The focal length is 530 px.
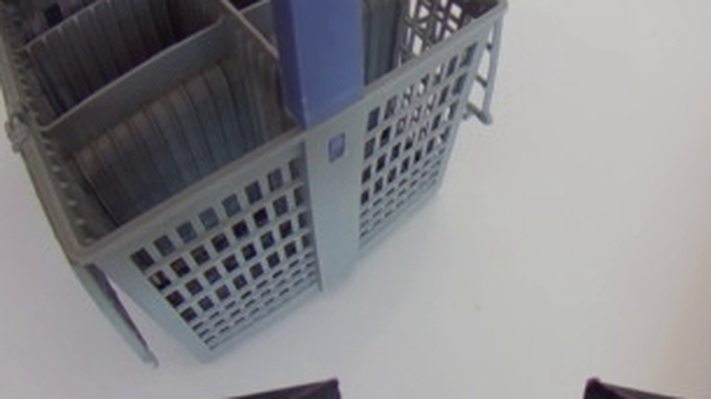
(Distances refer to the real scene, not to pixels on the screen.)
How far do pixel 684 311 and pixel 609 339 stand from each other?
49 millimetres

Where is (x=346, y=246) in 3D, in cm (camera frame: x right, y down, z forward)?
(-0.4, 1.8, 20.9)

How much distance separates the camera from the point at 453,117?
0.664 feet

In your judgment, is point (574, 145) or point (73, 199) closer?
point (73, 199)

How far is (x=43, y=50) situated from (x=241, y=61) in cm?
8.5

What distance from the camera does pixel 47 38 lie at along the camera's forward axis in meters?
0.173

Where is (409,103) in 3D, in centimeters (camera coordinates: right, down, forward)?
(1.6, -3.1, 16.8)

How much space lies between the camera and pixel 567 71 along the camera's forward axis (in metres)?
0.314

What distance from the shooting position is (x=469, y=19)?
0.174 meters

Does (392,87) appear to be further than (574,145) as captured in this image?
No

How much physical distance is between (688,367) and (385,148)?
0.184 metres

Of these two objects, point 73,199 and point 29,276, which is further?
point 29,276

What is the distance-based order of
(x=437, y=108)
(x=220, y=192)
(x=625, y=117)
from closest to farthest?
(x=220, y=192), (x=437, y=108), (x=625, y=117)

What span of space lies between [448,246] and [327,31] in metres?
0.155

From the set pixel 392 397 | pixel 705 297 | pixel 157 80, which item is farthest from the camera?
pixel 705 297

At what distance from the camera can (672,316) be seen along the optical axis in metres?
0.228

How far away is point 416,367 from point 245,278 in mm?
86

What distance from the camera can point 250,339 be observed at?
22.5 centimetres

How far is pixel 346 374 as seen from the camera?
0.217 m

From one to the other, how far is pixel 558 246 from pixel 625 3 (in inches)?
9.45

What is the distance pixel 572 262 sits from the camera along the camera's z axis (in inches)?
9.59

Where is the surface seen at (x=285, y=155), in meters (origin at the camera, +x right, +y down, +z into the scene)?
(-0.018, -0.012, 0.138)

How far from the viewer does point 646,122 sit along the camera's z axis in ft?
0.967
